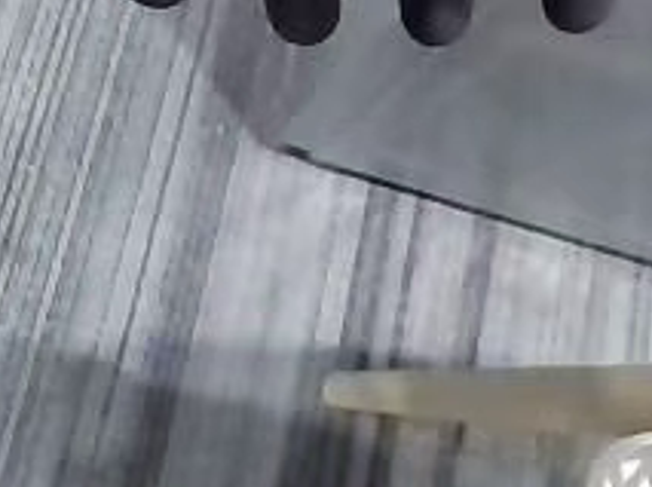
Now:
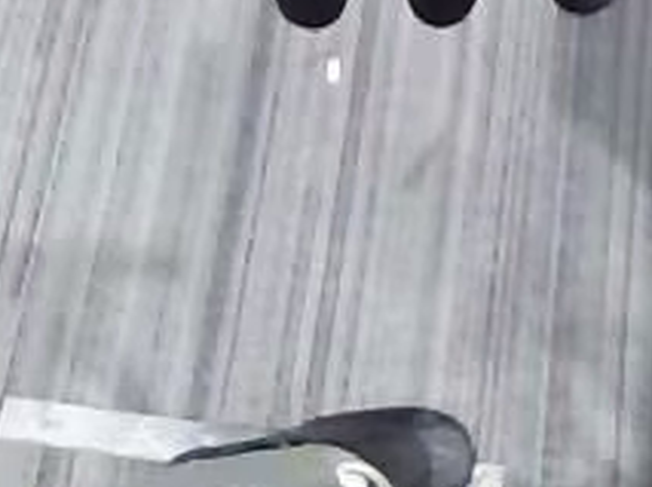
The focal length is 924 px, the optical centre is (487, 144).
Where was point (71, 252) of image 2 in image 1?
out of view
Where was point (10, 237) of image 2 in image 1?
out of view
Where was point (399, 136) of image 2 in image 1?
out of view
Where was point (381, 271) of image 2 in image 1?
out of view
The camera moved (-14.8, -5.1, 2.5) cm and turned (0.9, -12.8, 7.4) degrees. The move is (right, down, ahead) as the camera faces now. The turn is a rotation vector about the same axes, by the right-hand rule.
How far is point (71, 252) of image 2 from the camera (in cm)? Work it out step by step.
In image 1: out of view, so can't triangulate
Estimated depth: about 53.9 cm
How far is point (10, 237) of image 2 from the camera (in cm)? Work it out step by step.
In image 1: out of view, so can't triangulate
Estimated depth: about 53.6 cm
